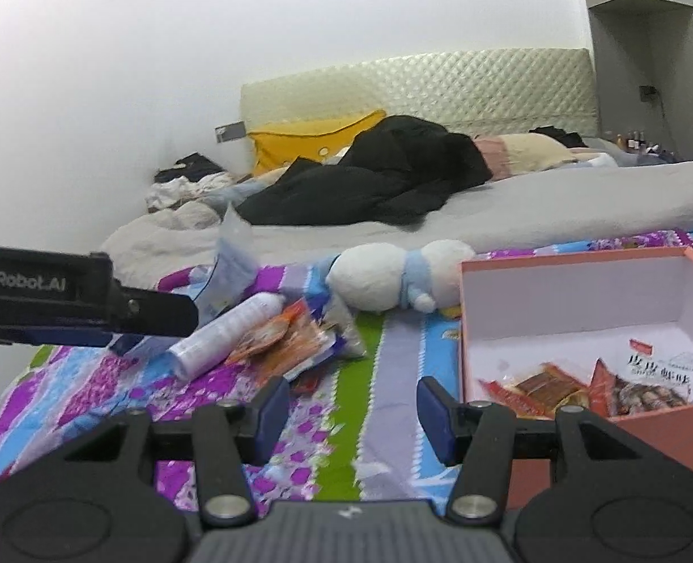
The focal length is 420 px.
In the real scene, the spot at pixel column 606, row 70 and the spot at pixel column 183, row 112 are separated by 229.7 cm, point to point.
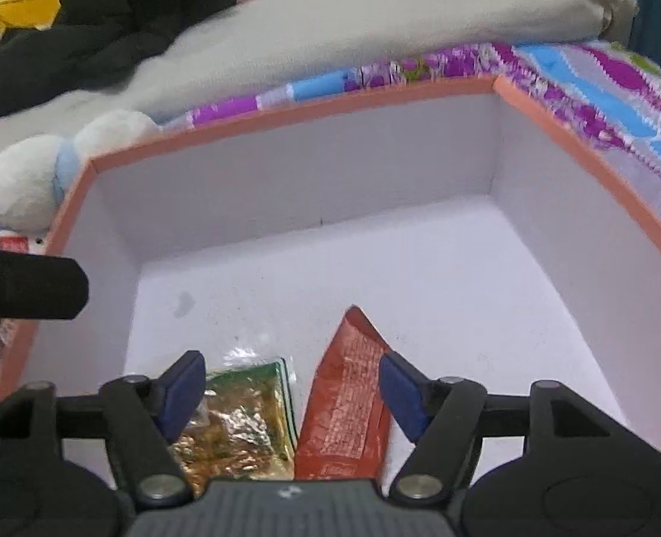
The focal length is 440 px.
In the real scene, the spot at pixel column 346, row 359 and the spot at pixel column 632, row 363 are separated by 17.8 cm, point to point.
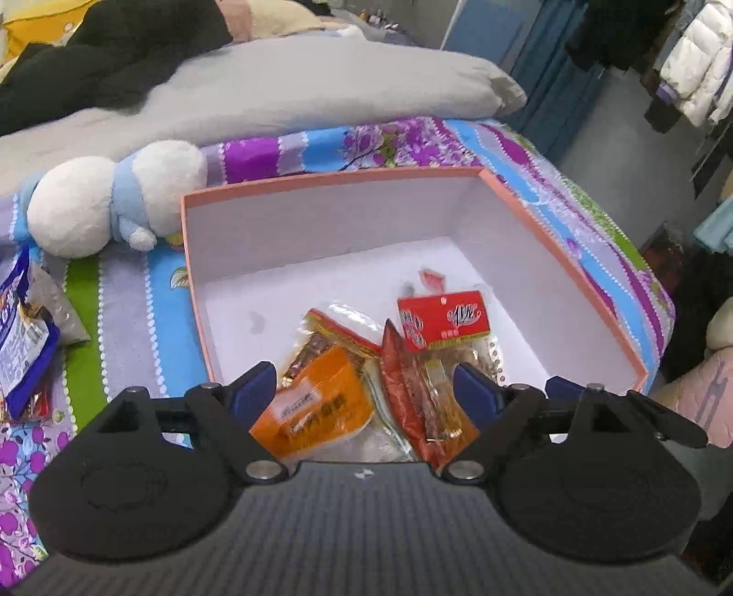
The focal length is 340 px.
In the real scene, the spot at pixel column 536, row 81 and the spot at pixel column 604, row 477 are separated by 252.9 cm, point to point.
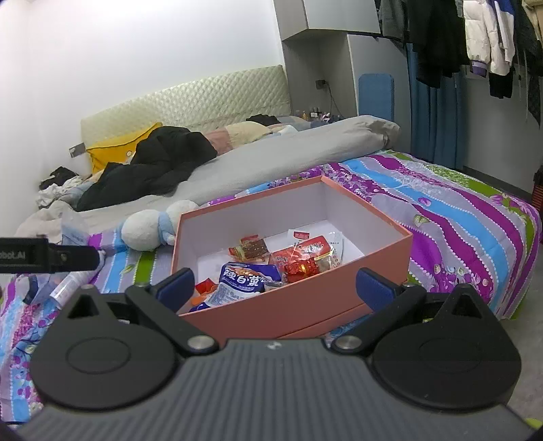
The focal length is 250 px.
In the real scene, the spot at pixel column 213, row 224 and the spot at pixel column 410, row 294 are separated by 49.9 cm, point to point.
